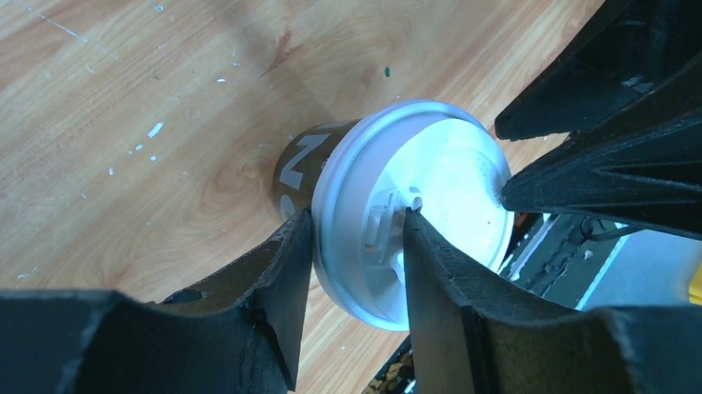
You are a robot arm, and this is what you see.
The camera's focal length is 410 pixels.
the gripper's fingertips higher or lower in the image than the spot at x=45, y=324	higher
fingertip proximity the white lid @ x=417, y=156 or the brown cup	white lid
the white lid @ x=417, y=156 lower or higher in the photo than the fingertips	higher
